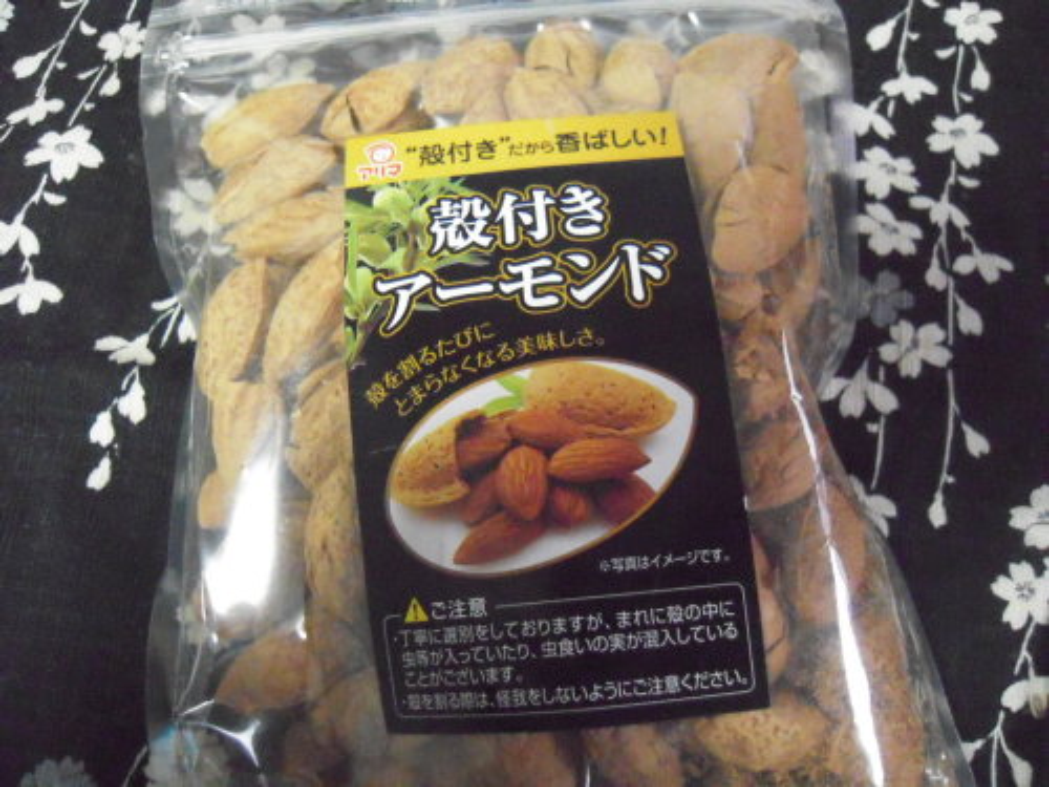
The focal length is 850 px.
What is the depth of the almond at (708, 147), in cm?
21.7
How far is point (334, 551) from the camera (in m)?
0.200
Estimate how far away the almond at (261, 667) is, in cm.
21.3
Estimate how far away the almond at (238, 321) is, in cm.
21.2
